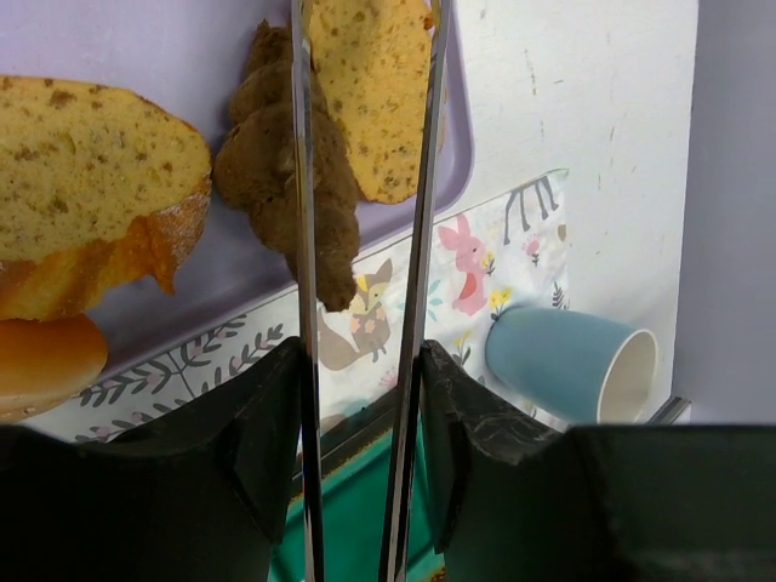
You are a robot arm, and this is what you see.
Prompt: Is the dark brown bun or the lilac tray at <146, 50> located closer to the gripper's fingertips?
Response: dark brown bun

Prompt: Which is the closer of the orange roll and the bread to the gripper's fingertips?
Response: orange roll

